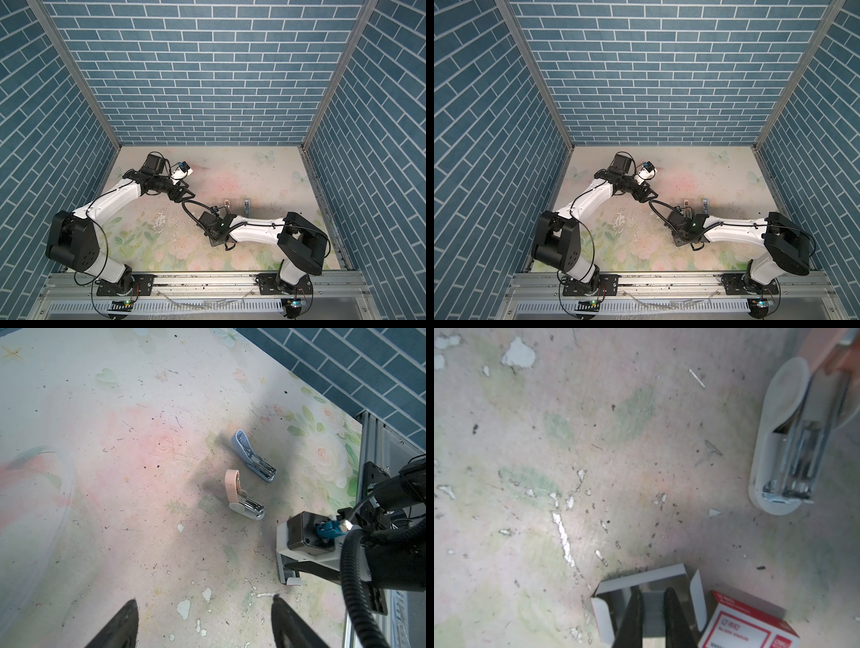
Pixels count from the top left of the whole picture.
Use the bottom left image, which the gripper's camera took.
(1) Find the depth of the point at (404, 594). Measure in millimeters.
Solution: About 355 millimeters from the camera.
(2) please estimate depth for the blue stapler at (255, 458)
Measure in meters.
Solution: Approximately 0.347 meters.
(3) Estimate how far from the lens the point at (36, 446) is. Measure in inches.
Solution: Maybe 9.5 inches.
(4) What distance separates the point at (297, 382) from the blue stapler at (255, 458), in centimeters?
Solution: Somewhere around 32.9 centimeters.
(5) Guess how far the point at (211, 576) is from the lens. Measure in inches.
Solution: Approximately 9.8 inches.
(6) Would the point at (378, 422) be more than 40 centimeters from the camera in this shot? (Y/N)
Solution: Y
